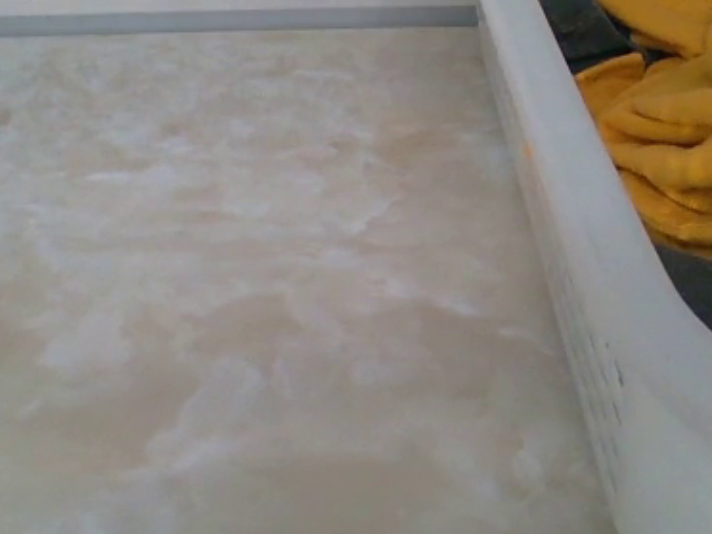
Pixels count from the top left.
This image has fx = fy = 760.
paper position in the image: Not in view
